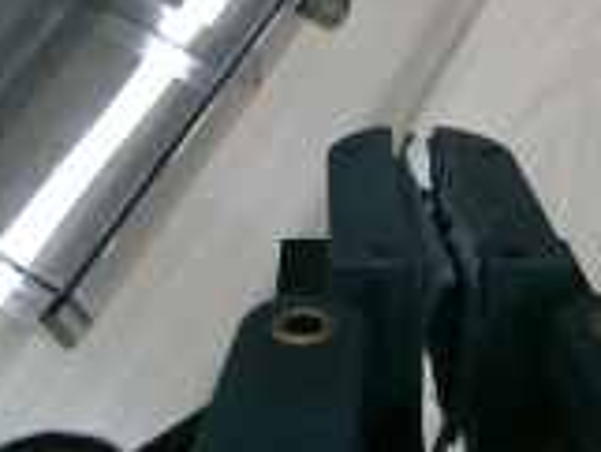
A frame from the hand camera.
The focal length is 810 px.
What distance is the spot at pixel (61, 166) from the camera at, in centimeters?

27.4 centimeters

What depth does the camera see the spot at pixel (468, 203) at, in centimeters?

9.1 centimeters

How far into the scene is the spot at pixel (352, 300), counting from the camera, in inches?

3.2 inches

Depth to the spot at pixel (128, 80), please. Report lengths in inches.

11.3 inches

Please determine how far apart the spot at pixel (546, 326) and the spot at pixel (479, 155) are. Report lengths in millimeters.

38 millimeters

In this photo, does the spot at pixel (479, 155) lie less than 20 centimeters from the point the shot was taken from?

Yes

